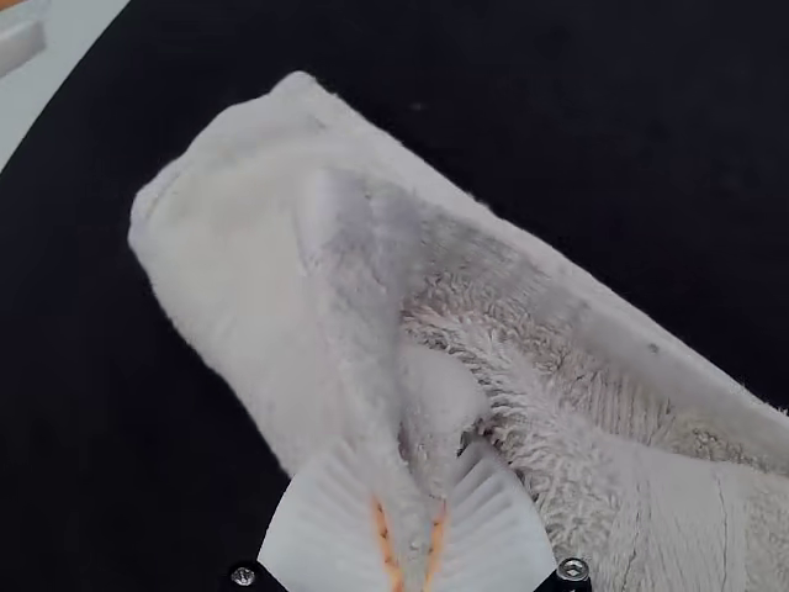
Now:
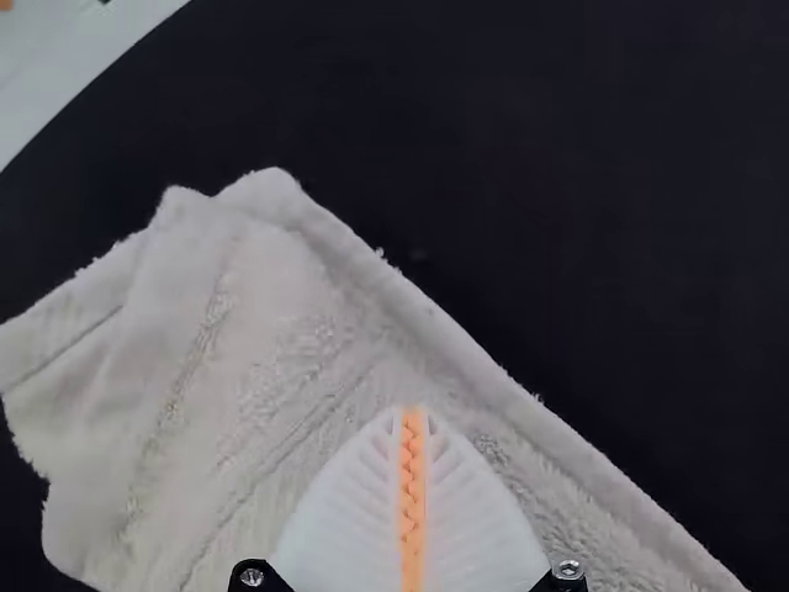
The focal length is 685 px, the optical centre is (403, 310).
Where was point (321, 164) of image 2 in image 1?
[334, 58]
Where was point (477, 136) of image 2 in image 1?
[463, 17]
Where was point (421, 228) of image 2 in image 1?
[425, 95]
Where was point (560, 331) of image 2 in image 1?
[548, 159]
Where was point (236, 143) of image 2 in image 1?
[257, 53]
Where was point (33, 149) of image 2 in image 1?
[65, 95]
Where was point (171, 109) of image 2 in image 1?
[193, 35]
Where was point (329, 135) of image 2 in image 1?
[338, 33]
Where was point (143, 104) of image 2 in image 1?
[165, 36]
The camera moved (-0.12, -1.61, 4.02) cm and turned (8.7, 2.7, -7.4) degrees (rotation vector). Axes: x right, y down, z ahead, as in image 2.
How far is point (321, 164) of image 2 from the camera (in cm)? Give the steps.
In image 1: (334, 58)
Lens distortion: too large to triangulate
Estimated depth: about 23.9 cm
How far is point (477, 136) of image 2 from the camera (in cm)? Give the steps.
In image 1: (463, 17)
Lens distortion: too large to triangulate
Estimated depth: about 22.7 cm
